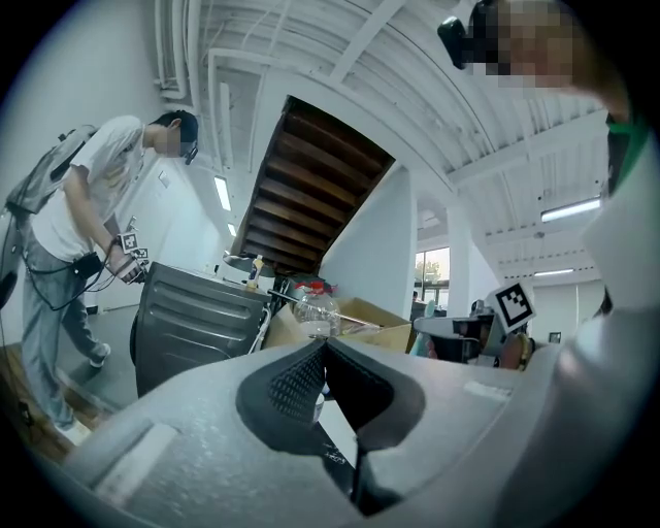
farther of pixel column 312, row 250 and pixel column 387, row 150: pixel column 312, row 250
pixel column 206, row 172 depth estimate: 2.2m
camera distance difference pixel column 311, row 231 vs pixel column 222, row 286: 1.8m
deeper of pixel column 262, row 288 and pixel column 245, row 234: pixel column 245, row 234
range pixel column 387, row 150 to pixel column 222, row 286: 1.7m
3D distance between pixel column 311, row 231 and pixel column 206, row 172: 2.3m
